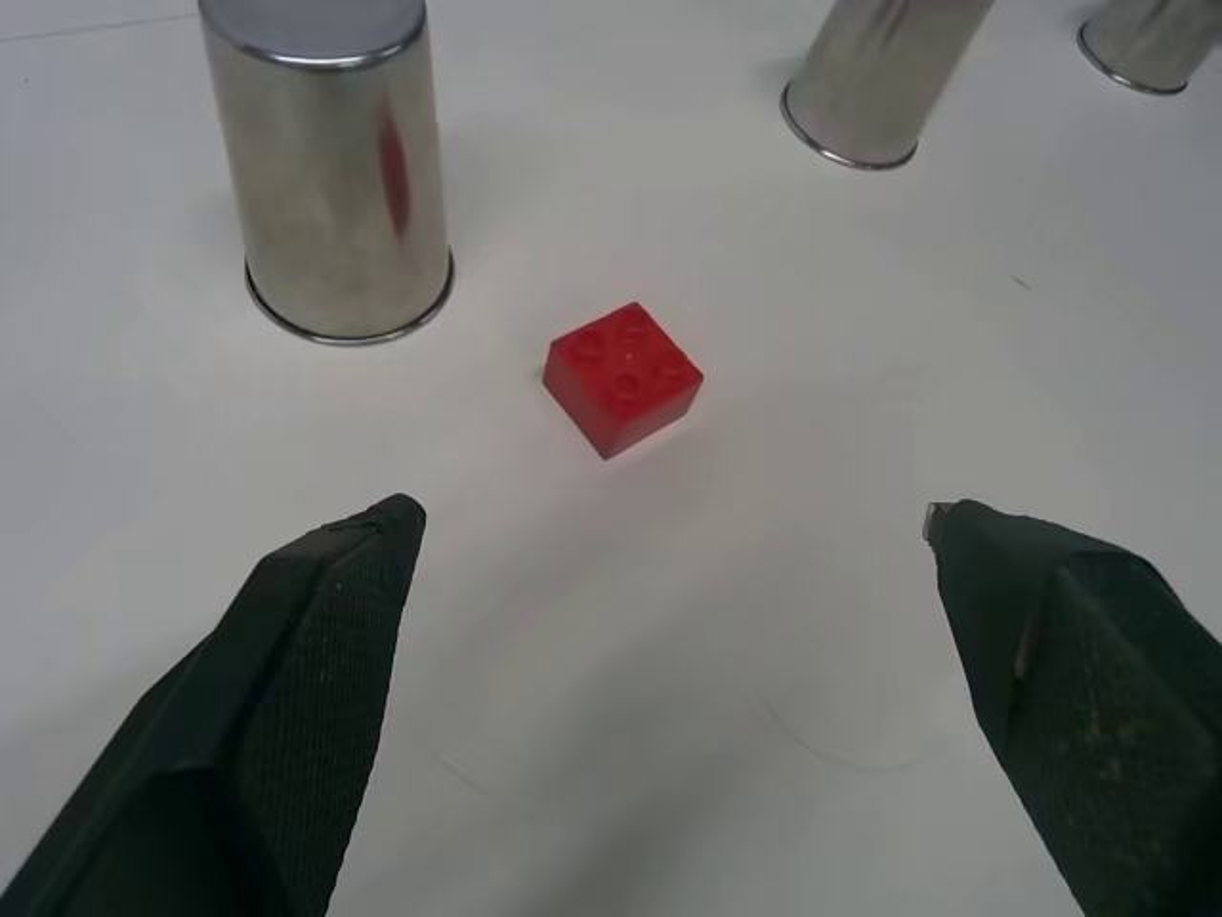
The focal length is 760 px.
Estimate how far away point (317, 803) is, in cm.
6.9
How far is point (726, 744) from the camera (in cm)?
18.1
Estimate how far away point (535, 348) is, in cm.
23.3
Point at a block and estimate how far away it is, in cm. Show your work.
Location: (623, 379)
Edge pixels: (580, 327), (662, 427)
Size in the image = √((662 − 580)² + (427 − 327)²) = 129 px
Physical size ≈ 3.7 cm
Depth = focal length × physical size ÷ size in the image = 760 × 3.7 ÷ 129 = 21.8 cm
